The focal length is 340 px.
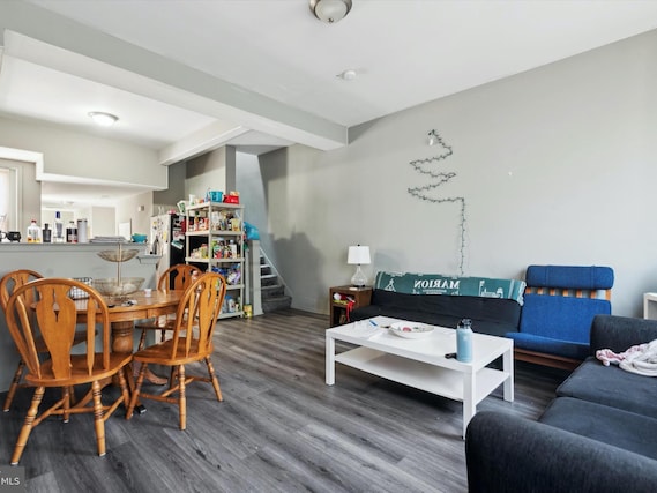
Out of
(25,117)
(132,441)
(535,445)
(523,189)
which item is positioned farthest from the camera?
(25,117)

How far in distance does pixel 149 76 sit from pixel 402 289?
328 cm

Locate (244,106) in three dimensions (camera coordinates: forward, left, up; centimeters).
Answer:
(356, 90, 148)

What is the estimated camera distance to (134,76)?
110 inches

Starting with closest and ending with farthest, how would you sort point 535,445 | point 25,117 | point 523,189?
1. point 535,445
2. point 523,189
3. point 25,117

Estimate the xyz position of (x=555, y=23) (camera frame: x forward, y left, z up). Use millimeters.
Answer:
(2663, -1721, 1693)

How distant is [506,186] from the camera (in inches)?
140

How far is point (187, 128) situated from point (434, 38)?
3.64m

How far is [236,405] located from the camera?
229cm

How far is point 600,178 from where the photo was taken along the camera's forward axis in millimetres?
3059

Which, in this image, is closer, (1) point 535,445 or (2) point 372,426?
(1) point 535,445

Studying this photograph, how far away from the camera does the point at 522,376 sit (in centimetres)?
290

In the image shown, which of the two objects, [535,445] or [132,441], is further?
[132,441]

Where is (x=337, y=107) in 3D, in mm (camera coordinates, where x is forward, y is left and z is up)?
(4169, -105, 1695)

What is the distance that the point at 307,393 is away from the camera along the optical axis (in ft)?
8.22

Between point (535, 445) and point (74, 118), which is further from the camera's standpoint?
point (74, 118)

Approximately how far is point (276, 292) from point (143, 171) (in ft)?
10.2

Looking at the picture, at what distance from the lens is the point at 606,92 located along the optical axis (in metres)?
3.03

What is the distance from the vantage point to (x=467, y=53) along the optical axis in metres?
3.04

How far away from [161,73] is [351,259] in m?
2.75

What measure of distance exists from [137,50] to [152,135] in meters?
2.66

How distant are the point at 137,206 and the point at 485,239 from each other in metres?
6.49

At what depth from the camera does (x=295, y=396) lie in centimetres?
244
